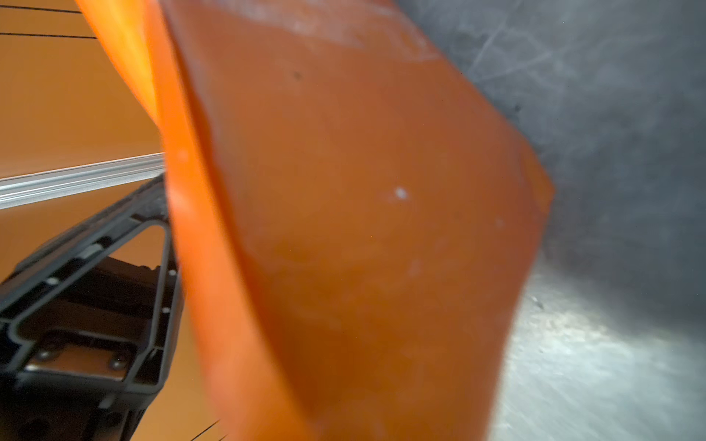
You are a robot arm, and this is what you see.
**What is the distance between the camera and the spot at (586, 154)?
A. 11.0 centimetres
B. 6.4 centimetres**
B

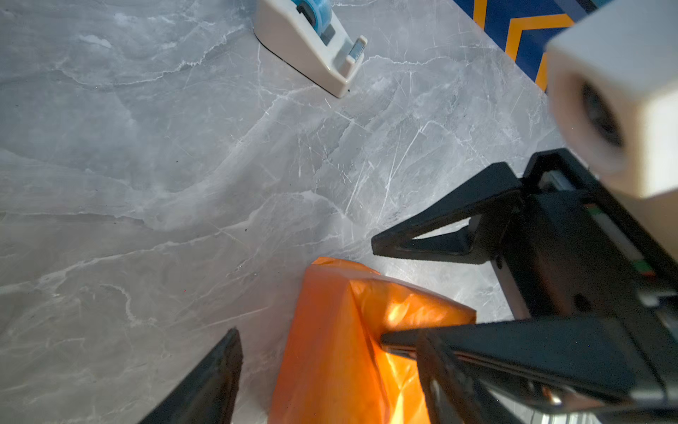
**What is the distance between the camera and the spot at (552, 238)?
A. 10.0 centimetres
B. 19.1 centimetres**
A

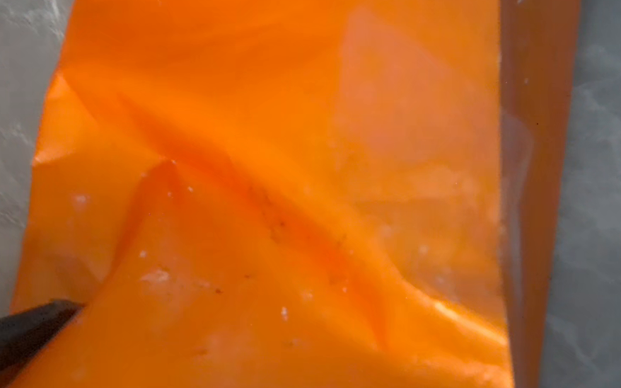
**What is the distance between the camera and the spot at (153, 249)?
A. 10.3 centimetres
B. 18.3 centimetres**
A

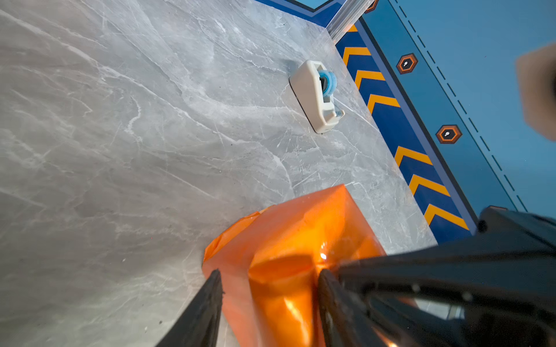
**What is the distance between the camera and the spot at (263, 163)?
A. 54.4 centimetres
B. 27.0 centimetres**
B

